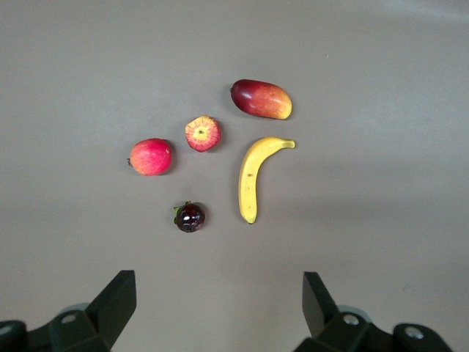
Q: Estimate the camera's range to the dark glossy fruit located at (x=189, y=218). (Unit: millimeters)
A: 573 millimetres
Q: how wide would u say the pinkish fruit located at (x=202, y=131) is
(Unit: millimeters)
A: 65 millimetres
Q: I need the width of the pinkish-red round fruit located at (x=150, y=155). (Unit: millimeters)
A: 77 millimetres
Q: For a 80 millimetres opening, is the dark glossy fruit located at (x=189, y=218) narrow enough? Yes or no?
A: yes
